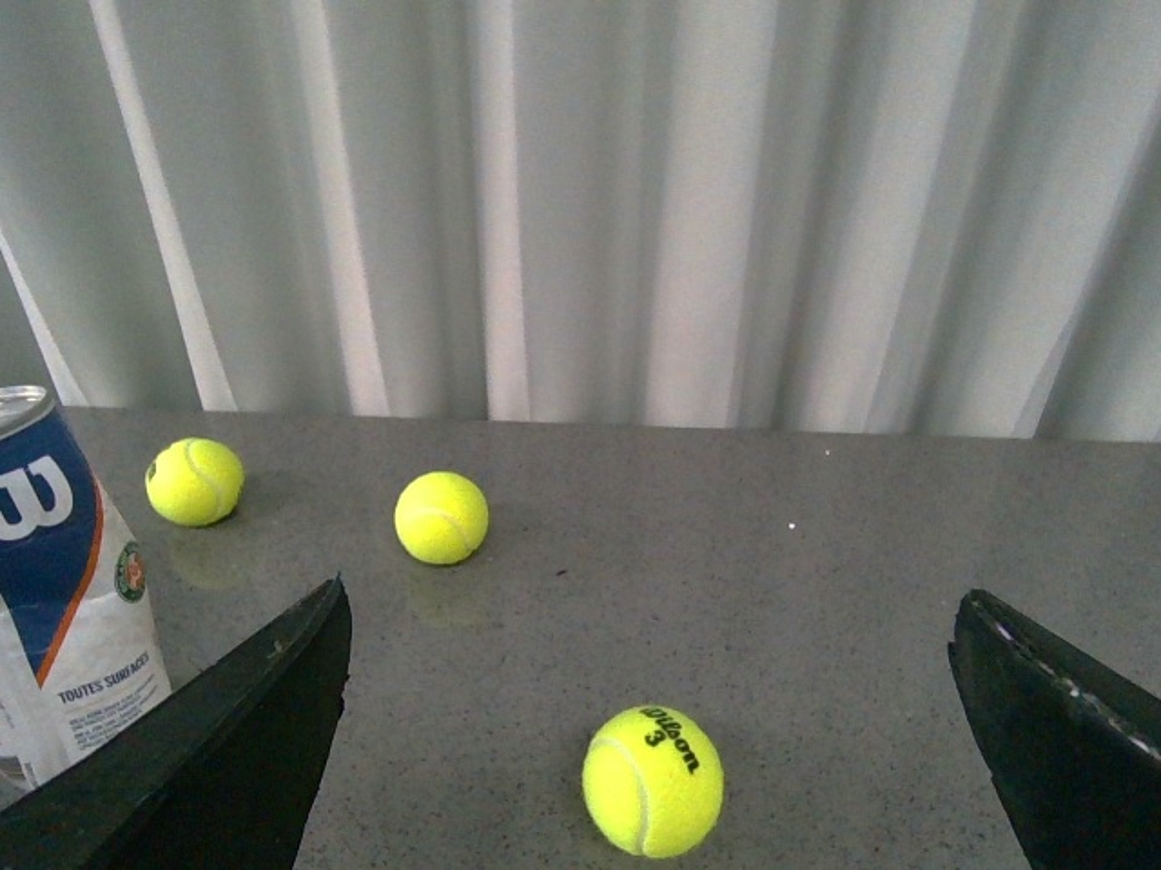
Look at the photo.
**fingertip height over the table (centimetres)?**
27.5 centimetres

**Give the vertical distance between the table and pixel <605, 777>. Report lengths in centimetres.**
5.1 centimetres

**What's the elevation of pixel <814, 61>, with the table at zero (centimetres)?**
32.8 centimetres

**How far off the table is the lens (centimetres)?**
34.5 centimetres

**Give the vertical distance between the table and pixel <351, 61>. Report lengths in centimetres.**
32.0 centimetres

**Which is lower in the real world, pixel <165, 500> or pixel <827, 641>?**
Pixel <827, 641>

